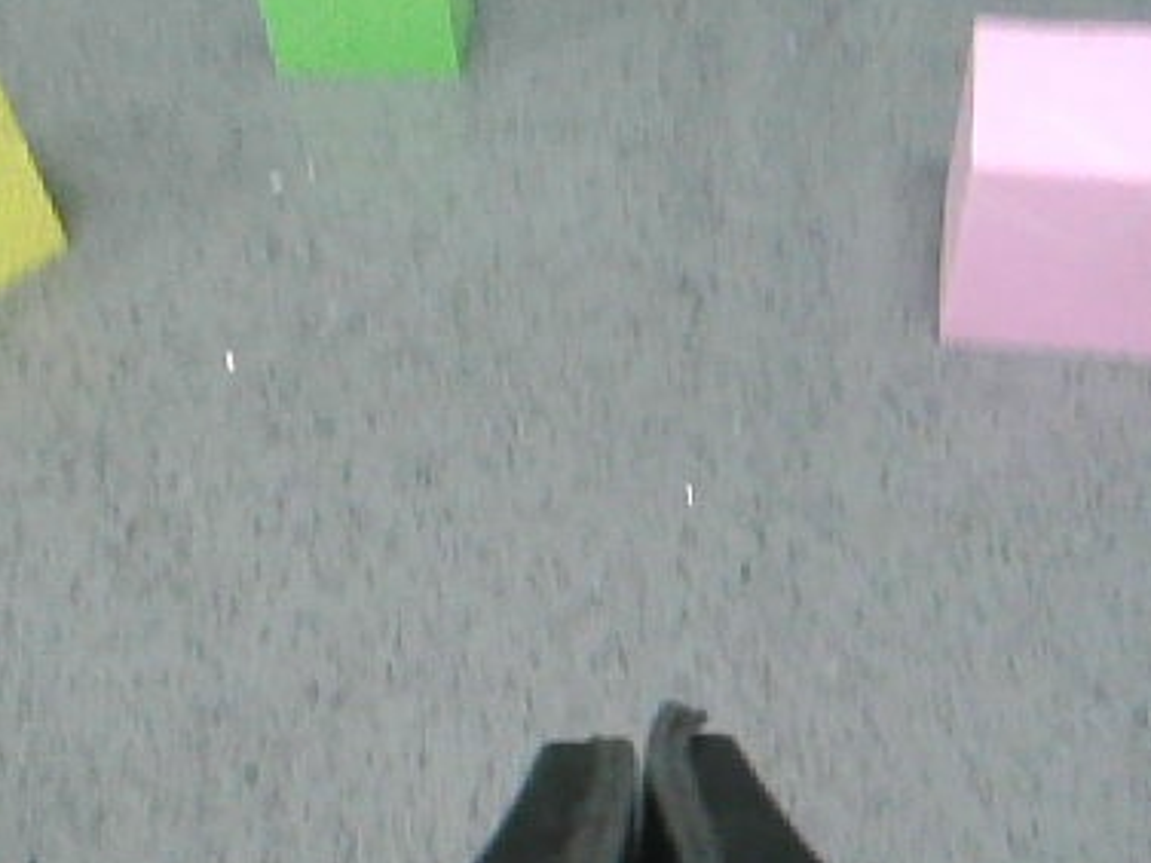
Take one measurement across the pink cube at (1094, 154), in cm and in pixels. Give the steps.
Actual size: about 8.4 cm
Opposite edges: (1077, 350), (1106, 27)
Size in the image = sqrt((1106 - 1077)^2 + (350 - 27)^2) = 324 px
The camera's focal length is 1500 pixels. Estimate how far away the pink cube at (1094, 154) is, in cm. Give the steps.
Depth = focal length * actual size / size in the image = 1500 * 8.4 / 324 = 38.9 cm
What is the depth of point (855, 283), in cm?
42.7
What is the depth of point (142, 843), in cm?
32.2
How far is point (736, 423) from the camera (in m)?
0.393
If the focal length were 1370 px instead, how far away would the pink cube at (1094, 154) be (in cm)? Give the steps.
Depth = focal length * actual size / size in the image = 1370 * 8.4 / 324 = 35.5 cm
